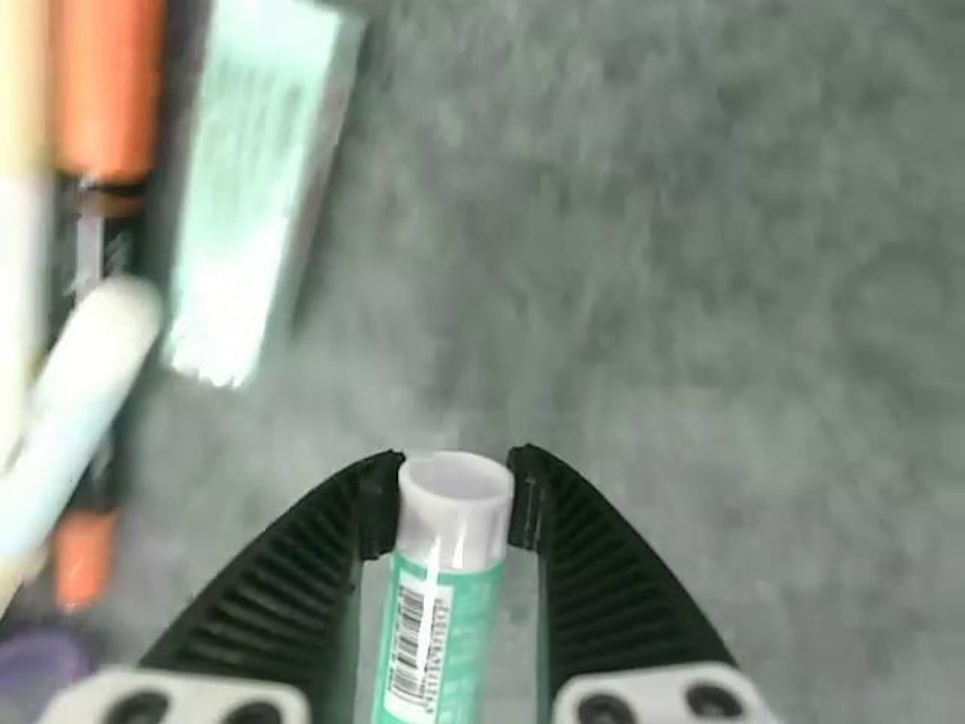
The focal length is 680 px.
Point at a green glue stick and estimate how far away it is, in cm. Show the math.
Pixel: (413, 649)
Endpoints: (391, 584), (497, 596)
Size in the image = sqrt((497 - 391)^2 + (596 - 584)^2) = 107 px
True size: about 1.9 cm
Distance from the camera = focal length * true size / size in the image = 680 * 1.9 / 107 = 12.1 cm
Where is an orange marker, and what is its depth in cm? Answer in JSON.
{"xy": [109, 41], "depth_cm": 10.8}
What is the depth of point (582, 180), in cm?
12.2
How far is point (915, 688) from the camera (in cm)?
17.7
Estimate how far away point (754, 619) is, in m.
0.167
